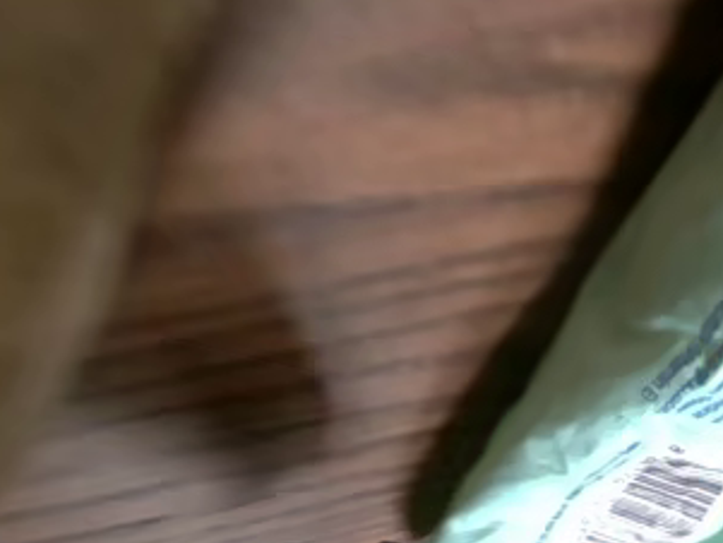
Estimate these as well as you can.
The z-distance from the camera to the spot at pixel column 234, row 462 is 3.8 in.
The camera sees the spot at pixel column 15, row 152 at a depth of 2.7 in.
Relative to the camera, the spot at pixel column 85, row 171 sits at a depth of 2.8 in.
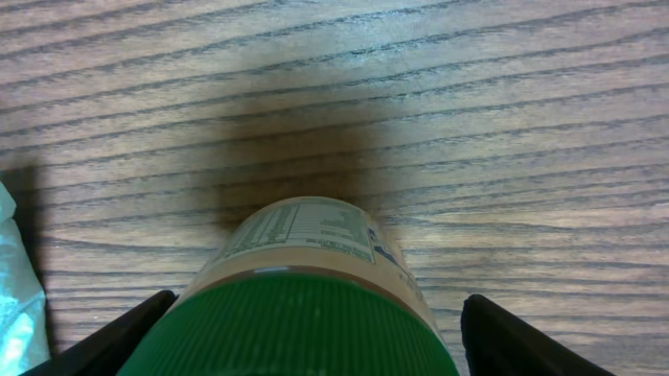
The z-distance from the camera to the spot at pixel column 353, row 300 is 2.4 in.
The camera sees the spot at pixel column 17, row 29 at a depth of 4.3 in.
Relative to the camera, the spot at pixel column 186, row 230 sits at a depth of 4.8 in.
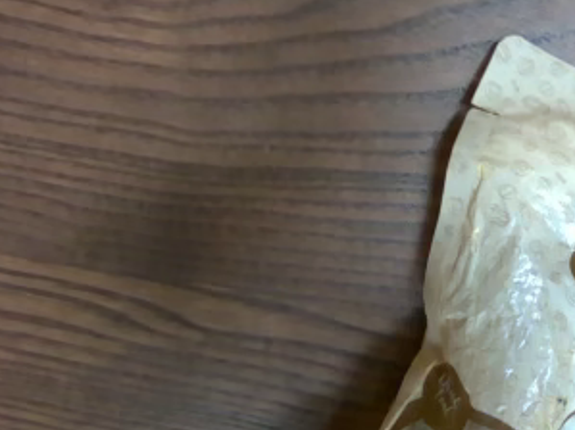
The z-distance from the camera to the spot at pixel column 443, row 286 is 7.3 in.
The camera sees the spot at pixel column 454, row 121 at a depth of 7.8 in.
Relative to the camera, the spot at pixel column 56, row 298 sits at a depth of 8.9 in.
